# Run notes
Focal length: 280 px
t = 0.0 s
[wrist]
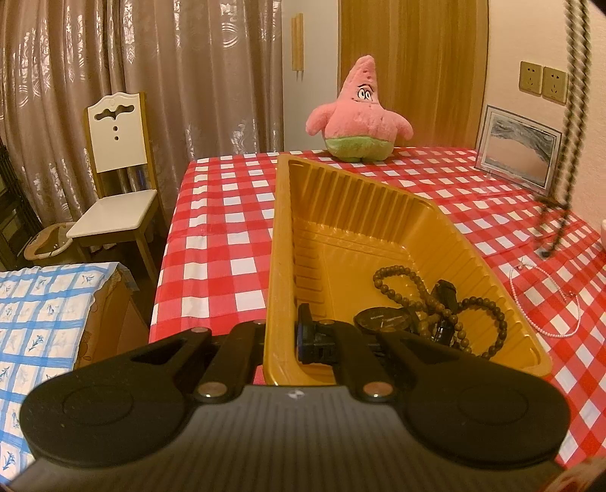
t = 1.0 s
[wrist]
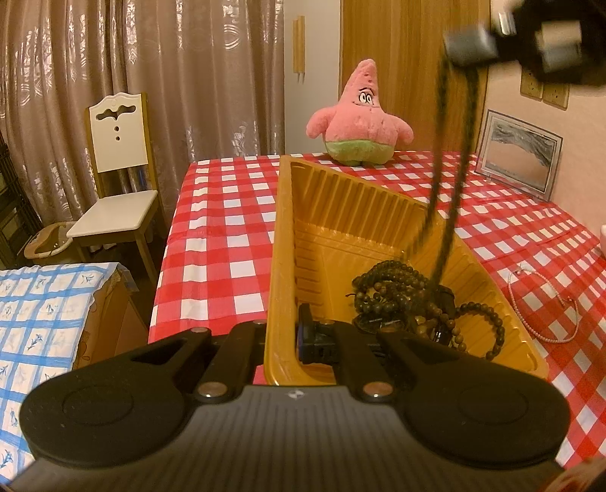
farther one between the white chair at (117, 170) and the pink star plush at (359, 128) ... white chair
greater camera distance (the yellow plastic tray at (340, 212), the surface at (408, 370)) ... yellow plastic tray at (340, 212)
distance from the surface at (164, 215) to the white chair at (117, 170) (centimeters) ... 38
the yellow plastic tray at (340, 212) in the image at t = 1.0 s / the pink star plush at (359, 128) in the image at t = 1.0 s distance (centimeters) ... 29
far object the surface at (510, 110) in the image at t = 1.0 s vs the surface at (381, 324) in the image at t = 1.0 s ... surface at (510, 110) in the image at t = 1.0 s
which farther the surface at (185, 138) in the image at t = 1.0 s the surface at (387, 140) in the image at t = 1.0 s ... surface at (185, 138) in the image at t = 1.0 s
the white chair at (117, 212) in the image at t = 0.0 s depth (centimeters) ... 112
